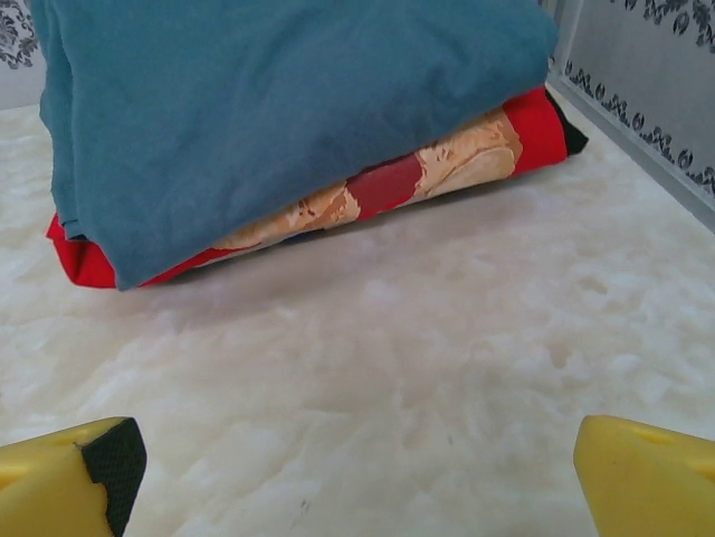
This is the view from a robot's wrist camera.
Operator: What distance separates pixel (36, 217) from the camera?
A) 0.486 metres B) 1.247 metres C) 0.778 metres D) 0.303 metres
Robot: D) 0.303 metres
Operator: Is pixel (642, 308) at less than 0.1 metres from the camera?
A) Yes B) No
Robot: B) No
